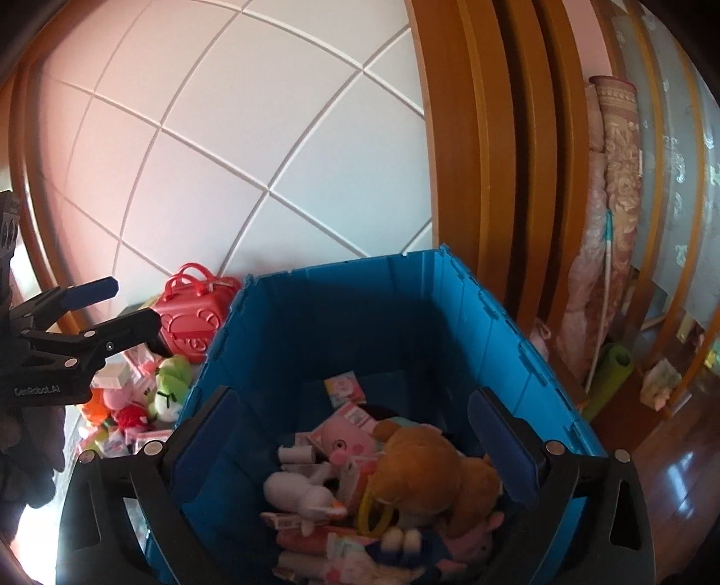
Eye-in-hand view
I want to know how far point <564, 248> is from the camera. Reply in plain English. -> Its depth is about 64.7 cm.
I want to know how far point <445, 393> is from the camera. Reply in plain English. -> Its depth is about 53.4 cm.
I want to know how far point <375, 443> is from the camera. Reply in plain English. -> Its depth is about 40.8 cm.
